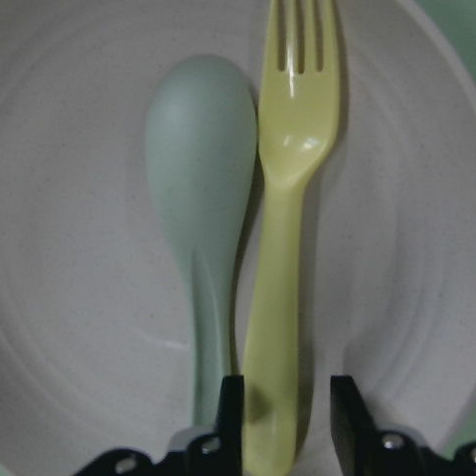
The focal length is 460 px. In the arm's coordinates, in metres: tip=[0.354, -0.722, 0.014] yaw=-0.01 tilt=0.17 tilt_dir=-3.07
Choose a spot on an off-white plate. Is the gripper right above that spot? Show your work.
Off-white plate: pixel (62, 337)
Going straight down, the gripper lands at: (286, 405)
Gap right in the image ≈ -0.085 m
Gap up in the image ≈ 0.020 m
Image right, in the arm's axes = (cos(yaw), sin(yaw)) = (cos(-0.01), sin(-0.01)) = (1.000, -0.010)
Image up, in the arm's axes = (-sin(yaw), cos(yaw)) = (0.010, 1.000)
Move = gap right × image right + gap up × image up = -0.085 × (1.000, -0.010) + 0.020 × (0.010, 1.000) = (-0.085, 0.021) m
New position = tip + move = (0.354, -0.722) + (-0.085, 0.021) = (0.269, -0.701) m
Distance to move = √((-0.085)² + 0.021²) = 0.088 m
Lined up (within 0.02 m)? 0.088 ≥ 0.02, so no
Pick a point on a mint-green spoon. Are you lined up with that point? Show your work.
Mint-green spoon: pixel (201, 132)
Going straight down, the gripper lands at: (286, 405)
Gap right in the image ≈ -0.022 m
Gap up in the image ≈ 0.092 m
Image right, in the arm's axes = (cos(yaw), sin(yaw)) = (cos(-0.01), sin(-0.01)) = (1.000, -0.010)
Image up, in the arm's axes = (-sin(yaw), cos(yaw)) = (0.010, 1.000)
Move = gap right × image right + gap up × image up = -0.022 × (1.000, -0.010) + 0.092 × (0.010, 1.000) = (-0.021, 0.092) m
New position = tip + move = (0.354, -0.722) + (-0.021, 0.092) = (0.333, -0.630) m
Distance to move = √((-0.021)² + 0.092²) = 0.094 m
Lined up (within 0.02 m)? 0.094 ≥ 0.02, so no
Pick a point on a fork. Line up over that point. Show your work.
Fork: pixel (300, 95)
Going straight down, the gripper lands at: (286, 405)
Gap right in the image ≈ 0.006 m
Gap up in the image ≈ 0.102 m
Image right, in the arm's axes = (cos(yaw), sin(yaw)) = (cos(-0.01), sin(-0.01)) = (1.000, -0.010)
Image up, in the arm's axes = (-sin(yaw), cos(yaw)) = (0.010, 1.000)
Move = gap right × image right + gap up × image up = 0.006 × (1.000, -0.010) + 0.102 × (0.010, 1.000) = (0.007, 0.102) m
New position = tip + move = (0.354, -0.722) + (0.007, 0.102) = (0.361, -0.620) m
Distance to move = √(0.007² + 0.102²) = 0.102 m
Lined up before moving (within 0.02 m)? 0.102 ≥ 0.02, so no
